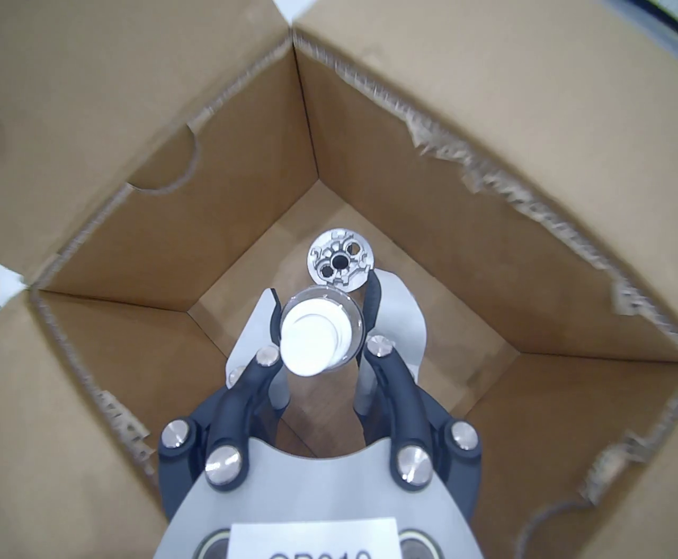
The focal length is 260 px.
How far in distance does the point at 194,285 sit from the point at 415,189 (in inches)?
9.11

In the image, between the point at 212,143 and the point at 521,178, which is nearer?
the point at 521,178

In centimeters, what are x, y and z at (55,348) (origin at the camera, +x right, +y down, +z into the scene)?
(-16.1, 3.8, 14.3)

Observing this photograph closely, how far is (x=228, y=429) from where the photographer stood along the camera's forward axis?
69 millimetres

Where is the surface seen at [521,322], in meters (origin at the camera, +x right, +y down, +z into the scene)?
(0.164, 0.035, 0.214)

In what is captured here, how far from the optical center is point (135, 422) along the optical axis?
0.470 feet

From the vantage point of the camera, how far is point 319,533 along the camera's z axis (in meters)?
0.054

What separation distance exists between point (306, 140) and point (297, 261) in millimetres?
125

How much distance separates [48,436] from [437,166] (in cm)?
26.6

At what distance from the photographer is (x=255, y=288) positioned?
29.1 cm

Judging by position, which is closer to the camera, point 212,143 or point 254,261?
point 212,143

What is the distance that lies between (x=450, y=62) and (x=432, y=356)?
0.807ft

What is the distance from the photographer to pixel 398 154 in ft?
0.558

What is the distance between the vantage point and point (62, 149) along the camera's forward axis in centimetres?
12.5

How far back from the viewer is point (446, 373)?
263 mm

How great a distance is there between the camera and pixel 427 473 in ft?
0.194

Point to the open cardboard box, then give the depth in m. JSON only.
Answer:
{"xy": [212, 180], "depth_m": 0.191}

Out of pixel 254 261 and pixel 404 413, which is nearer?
pixel 404 413
